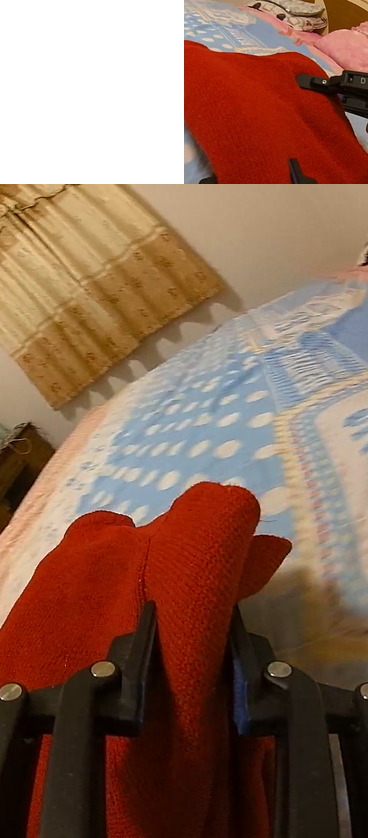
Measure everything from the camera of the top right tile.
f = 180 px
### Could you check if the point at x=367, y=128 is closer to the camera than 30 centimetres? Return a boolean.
True

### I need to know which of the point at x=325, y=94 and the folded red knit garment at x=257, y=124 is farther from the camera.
The point at x=325, y=94 is further away.

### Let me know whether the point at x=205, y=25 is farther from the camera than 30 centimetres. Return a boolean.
True

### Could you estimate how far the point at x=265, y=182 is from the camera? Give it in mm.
84 millimetres from the camera.

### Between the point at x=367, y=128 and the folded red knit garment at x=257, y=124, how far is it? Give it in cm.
~15.8 centimetres

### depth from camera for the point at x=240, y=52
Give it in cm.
Depth: 45.0 centimetres.

